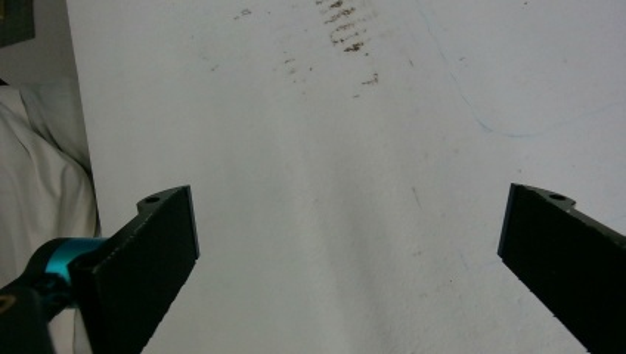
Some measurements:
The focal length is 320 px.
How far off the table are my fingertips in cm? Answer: The fingertips are 12.4 cm off the table.
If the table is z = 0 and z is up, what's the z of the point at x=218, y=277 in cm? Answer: The point at x=218, y=277 is 0.0 cm above the table.
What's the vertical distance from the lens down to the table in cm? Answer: The camera is 23.5 cm above the table.
